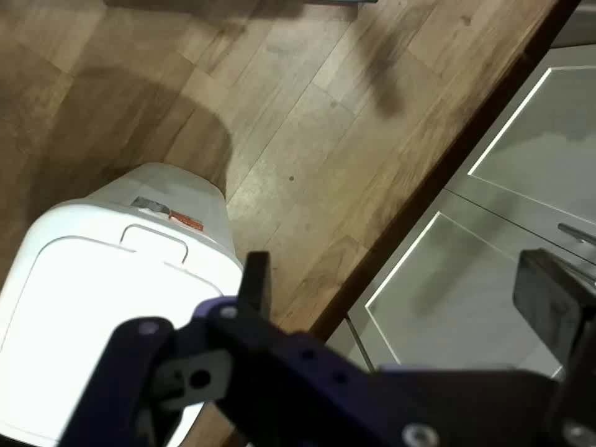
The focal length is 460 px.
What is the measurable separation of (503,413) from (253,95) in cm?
113.5

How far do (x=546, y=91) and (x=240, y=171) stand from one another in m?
0.752

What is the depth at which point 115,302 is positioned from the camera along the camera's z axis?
63.5cm

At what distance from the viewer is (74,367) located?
2.147ft

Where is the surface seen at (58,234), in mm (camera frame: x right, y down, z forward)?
(-312, 14, 604)

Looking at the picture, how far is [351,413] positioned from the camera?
74 millimetres

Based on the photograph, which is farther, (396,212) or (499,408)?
(396,212)

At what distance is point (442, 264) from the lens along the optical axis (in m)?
0.981

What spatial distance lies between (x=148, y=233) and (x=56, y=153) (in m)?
0.666

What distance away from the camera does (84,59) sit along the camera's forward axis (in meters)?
1.079

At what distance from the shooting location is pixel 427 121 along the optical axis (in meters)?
1.232

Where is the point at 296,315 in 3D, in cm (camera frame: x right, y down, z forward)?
(-0.4, 27.1, 134.0)

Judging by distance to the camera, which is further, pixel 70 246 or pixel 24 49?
pixel 24 49

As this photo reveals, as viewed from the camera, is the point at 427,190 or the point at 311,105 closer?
the point at 311,105

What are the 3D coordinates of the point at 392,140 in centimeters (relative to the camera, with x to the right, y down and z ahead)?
(25.8, -22.6, 123.3)

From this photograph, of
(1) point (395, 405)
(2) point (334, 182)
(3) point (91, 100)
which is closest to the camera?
(1) point (395, 405)

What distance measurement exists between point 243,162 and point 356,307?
0.480 metres

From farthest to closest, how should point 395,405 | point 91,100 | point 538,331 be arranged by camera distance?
point 91,100 > point 538,331 > point 395,405

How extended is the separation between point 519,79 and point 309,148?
608 mm

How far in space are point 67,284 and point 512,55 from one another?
1.192 meters

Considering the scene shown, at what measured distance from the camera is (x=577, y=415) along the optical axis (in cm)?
7.3

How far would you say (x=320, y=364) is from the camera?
0.089 metres

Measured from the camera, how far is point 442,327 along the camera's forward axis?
87.5 centimetres
